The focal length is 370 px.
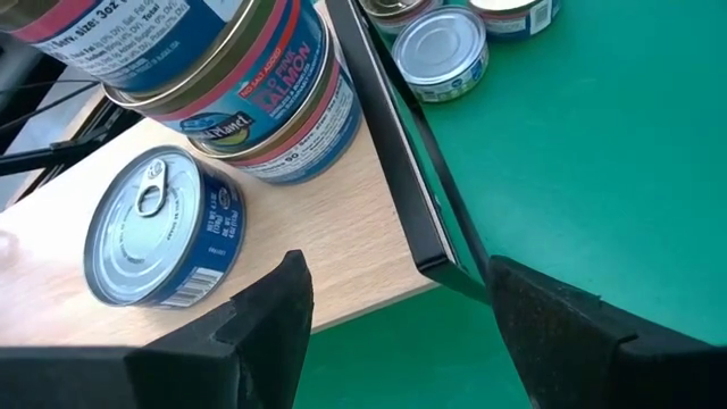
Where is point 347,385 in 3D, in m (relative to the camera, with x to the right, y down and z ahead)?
(-0.016, 0.145, 0.299)

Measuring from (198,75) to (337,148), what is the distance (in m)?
0.08

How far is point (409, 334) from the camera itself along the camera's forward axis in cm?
29.3

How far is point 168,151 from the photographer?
0.655 feet

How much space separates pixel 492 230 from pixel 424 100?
0.14 m

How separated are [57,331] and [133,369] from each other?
277 millimetres

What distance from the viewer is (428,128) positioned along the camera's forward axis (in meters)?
0.34

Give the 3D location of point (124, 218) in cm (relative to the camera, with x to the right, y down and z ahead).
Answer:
(-13.1, 0.7, 19.9)

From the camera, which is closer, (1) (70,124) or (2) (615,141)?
(2) (615,141)

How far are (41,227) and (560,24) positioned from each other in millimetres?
467

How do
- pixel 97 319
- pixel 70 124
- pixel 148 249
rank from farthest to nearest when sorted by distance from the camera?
pixel 70 124
pixel 97 319
pixel 148 249

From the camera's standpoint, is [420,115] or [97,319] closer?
[97,319]

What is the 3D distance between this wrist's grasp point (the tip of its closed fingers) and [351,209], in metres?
0.07

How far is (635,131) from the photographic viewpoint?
0.27 m

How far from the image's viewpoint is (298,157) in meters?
0.17

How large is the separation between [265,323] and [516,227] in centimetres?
25.5

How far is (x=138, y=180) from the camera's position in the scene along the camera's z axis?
0.20m

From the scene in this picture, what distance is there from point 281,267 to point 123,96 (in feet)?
0.29

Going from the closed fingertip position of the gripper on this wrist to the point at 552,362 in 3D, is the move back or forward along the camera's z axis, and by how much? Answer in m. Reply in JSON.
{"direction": "back", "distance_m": 0.034}

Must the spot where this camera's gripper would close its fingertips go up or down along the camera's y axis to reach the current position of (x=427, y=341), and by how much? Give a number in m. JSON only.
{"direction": "down", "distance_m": 0.085}

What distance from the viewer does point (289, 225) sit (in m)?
0.19

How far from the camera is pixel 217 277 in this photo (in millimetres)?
187

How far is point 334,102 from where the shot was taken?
0.536ft

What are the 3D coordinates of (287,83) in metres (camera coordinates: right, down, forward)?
(-0.029, -0.046, 0.139)

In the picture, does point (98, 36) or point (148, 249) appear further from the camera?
point (148, 249)

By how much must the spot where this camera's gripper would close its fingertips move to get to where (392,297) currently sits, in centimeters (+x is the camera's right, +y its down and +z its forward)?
(0.0, 1.9, 4.4)

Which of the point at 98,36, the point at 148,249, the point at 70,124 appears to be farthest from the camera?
the point at 70,124
